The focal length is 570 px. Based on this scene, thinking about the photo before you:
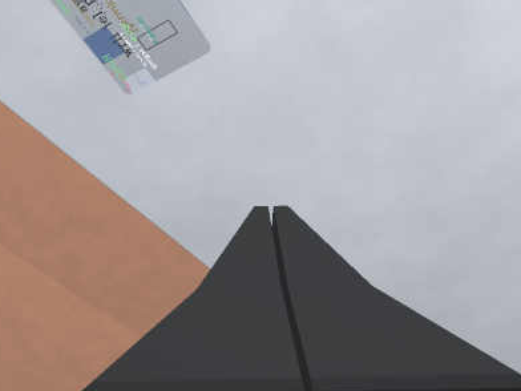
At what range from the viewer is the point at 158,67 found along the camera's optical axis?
0.292m

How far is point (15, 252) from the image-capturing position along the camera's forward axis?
1.335 meters

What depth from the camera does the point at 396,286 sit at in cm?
42.6

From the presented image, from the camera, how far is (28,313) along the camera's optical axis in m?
1.492

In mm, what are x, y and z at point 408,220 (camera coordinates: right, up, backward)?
(96, -15, -381)

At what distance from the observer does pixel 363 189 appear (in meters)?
0.361

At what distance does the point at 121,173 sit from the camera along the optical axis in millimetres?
339

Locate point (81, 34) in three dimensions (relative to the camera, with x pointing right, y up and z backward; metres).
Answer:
(-0.091, 0.081, -0.276)

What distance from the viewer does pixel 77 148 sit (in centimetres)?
32.4

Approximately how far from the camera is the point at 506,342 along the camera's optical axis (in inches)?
18.92

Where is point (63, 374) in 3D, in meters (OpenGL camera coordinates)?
(-0.588, -0.531, -1.692)

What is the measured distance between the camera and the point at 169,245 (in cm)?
135.1

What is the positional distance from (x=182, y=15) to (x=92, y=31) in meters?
0.047
